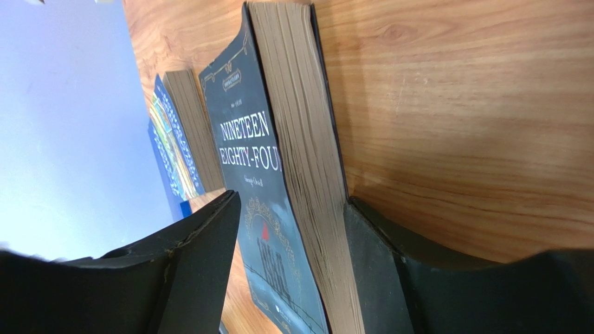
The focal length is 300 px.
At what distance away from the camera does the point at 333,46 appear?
0.444ft

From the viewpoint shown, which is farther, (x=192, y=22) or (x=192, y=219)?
(x=192, y=22)

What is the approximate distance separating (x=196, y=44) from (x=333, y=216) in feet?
0.734

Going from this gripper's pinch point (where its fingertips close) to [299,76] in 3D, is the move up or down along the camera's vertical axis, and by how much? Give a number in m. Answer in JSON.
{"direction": "up", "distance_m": 0.058}

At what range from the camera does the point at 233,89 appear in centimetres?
16.9

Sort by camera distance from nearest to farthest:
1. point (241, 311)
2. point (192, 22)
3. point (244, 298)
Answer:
point (192, 22) < point (244, 298) < point (241, 311)

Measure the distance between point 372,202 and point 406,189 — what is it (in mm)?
21

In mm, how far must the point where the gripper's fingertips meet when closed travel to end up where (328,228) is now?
23

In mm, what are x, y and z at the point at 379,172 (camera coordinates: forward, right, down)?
(132, 38, 3)

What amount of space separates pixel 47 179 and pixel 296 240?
704 millimetres

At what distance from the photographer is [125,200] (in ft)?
2.366

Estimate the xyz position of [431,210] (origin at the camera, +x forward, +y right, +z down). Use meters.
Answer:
(0.114, 0.053, 0.017)

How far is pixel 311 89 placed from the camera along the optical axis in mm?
140

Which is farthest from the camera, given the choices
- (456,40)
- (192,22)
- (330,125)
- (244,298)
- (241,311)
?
(241,311)

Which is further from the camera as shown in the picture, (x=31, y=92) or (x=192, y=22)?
(x=31, y=92)

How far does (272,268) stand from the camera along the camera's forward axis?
0.197 metres

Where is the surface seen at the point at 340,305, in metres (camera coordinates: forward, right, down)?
(0.155, 0.025, 0.073)

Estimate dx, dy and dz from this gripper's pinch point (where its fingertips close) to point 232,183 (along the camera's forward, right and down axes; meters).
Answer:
(0.070, -0.044, -0.005)

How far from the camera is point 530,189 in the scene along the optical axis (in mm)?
85

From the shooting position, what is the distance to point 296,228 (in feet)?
0.482

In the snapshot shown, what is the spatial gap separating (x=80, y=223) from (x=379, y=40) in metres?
0.792

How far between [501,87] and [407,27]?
38 millimetres

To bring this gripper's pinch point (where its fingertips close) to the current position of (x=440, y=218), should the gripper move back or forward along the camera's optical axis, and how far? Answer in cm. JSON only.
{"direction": "back", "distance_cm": 3.8}

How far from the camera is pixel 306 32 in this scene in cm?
13.7

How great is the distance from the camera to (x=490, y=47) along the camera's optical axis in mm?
84

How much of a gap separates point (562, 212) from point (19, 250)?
2.865 ft

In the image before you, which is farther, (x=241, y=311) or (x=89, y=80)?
(x=89, y=80)
